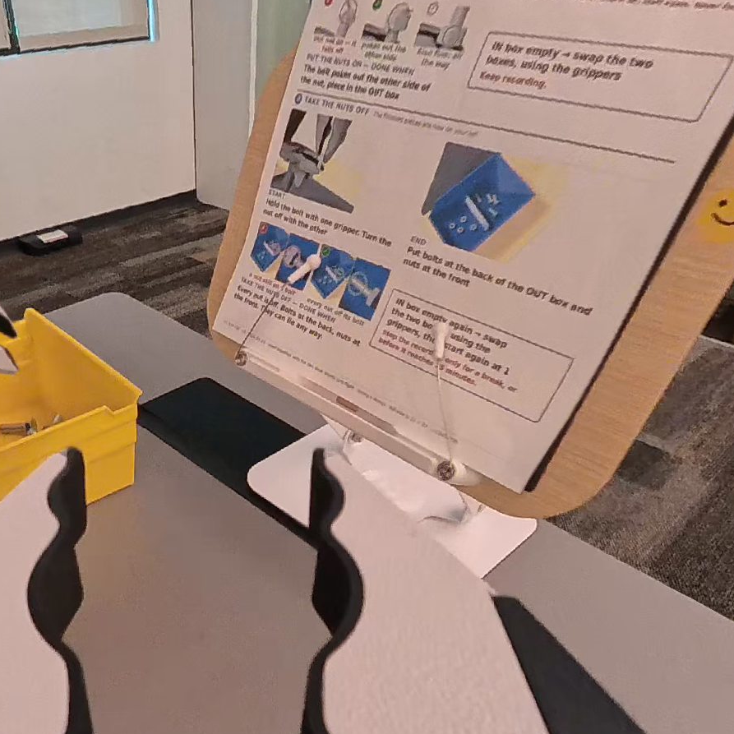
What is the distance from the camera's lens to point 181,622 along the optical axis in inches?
17.88

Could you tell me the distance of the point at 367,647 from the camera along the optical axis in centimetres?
8.0

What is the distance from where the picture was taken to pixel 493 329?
44.4 centimetres

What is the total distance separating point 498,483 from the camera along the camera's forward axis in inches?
17.12

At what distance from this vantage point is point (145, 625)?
1.461 ft

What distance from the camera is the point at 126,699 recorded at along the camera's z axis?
389 mm

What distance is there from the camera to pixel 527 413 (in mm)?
428
